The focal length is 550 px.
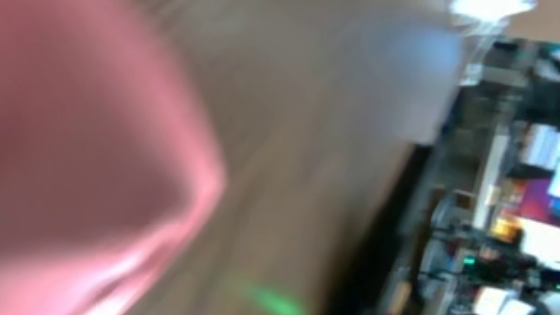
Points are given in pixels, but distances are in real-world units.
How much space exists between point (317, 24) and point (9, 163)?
0.482ft

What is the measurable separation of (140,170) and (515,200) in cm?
327.5

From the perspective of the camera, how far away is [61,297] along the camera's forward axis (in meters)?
0.116

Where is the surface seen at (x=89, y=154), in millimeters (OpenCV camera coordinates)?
(-41, -1, 114)

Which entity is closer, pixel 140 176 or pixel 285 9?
pixel 140 176

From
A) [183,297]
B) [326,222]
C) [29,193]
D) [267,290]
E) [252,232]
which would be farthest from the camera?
[326,222]

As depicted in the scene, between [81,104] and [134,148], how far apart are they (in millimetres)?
23

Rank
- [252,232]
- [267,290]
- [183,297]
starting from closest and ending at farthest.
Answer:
1. [183,297]
2. [252,232]
3. [267,290]

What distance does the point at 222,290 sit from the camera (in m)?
0.202

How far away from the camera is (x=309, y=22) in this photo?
0.685 feet

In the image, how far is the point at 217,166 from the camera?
0.171 metres

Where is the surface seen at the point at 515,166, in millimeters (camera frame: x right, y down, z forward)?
(973, 46, 2428)

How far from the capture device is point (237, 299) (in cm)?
21.7

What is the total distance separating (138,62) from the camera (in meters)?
0.122

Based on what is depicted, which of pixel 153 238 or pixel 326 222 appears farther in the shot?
pixel 326 222

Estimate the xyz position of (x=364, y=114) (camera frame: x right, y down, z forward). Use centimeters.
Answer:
(4.6, -2.3, 31.9)

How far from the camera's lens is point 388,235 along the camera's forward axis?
0.433 metres

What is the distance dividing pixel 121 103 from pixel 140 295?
5.8cm

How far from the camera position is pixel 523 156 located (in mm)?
2338

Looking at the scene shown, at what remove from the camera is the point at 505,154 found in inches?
93.78

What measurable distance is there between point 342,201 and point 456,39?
11.42 inches

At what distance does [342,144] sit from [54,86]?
0.211 m

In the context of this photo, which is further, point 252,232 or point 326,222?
point 326,222
